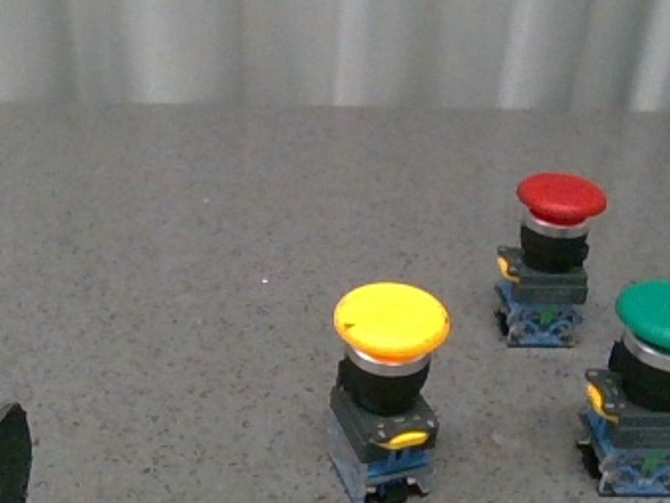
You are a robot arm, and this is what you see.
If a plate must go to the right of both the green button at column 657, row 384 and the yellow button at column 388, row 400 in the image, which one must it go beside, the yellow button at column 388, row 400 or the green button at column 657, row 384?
The green button
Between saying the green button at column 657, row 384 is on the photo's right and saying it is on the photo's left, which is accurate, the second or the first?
The first
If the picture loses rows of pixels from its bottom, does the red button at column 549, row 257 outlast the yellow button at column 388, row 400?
Yes
